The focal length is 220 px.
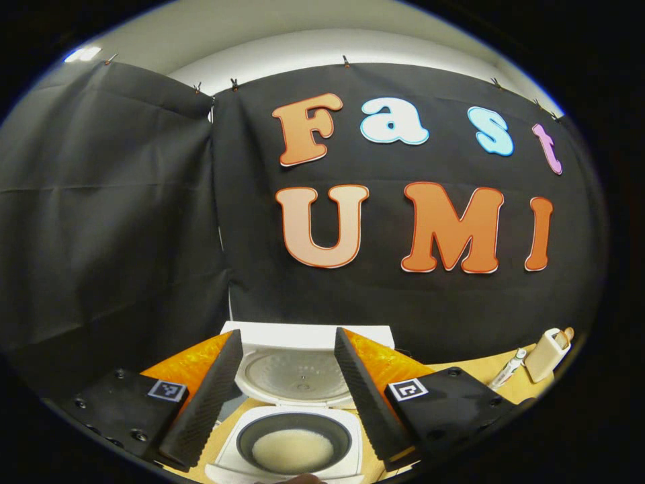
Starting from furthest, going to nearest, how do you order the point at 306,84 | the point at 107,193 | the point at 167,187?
the point at 306,84, the point at 167,187, the point at 107,193

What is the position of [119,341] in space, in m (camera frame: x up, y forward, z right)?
(-0.330, 0.335, -0.556)

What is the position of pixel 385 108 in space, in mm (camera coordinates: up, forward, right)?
(526, 599, 246)

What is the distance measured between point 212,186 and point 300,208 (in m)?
0.459

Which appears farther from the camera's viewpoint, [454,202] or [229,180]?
[229,180]

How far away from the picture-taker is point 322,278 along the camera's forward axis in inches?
29.73

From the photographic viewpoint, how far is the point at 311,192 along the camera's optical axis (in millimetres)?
736

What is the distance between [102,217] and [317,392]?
673 millimetres

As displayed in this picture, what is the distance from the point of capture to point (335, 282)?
73.6 cm

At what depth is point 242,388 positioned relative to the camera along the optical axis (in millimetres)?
276

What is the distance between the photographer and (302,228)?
30.08 inches

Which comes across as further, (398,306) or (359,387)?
(398,306)

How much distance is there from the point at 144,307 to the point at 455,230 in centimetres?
98.9

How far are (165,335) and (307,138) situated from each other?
96.7 centimetres

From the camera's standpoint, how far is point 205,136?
0.821m

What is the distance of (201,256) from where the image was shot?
0.773m

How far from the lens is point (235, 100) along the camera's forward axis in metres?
0.805

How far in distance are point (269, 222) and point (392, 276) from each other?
1.707 ft

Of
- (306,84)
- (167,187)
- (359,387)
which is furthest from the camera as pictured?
(306,84)

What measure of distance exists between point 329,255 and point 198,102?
1070mm

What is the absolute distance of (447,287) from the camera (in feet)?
1.905

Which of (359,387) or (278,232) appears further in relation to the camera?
(278,232)

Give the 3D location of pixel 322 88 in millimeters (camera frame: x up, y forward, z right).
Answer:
(708, 666, 38)
